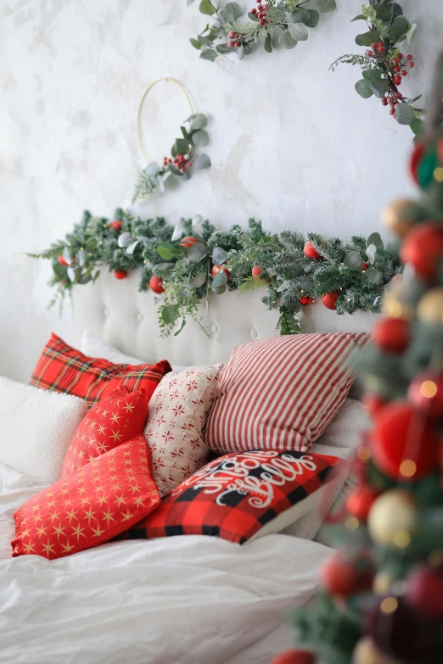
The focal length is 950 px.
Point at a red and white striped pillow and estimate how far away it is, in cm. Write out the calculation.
Position in the image: (280, 392)
Opposite edges: (207, 439), (367, 336)
Span in pixels = sqrt((367 - 207)^2 + (439 - 336)^2) = 190 px
Physical span: about 51.8 cm
Depth = focal length * physical span / span in pixels = 950 * 51.8 / 190 = 259.0 cm
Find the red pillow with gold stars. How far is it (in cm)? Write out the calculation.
Position in the image: (89, 504)
Opposite edges: (13, 550), (150, 465)
Span in pixels = sqrt((150 - 13)^2 + (550 - 465)^2) = 161 px
Physical span: about 40.4 cm
Depth = focal length * physical span / span in pixels = 950 * 40.4 / 161 = 238.4 cm
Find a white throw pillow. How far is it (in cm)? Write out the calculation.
Position in the image: (180, 424)
Opposite edges: (163, 493), (192, 370)
Span in pixels = sqrt((192 - 163)^2 + (493 - 370)^2) = 126 px
Physical span: about 35.3 cm
Depth = focal length * physical span / span in pixels = 950 * 35.3 / 126 = 266.2 cm
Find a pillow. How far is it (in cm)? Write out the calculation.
Position in the image: (239, 497)
Opposite edges: (119, 538), (339, 461)
Span in pixels = sqrt((339 - 119)^2 + (538 - 461)^2) = 233 px
Physical span: about 56.1 cm
Depth = focal length * physical span / span in pixels = 950 * 56.1 / 233 = 228.7 cm
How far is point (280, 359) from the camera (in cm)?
262.5
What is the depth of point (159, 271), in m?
3.15
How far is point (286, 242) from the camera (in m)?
2.81
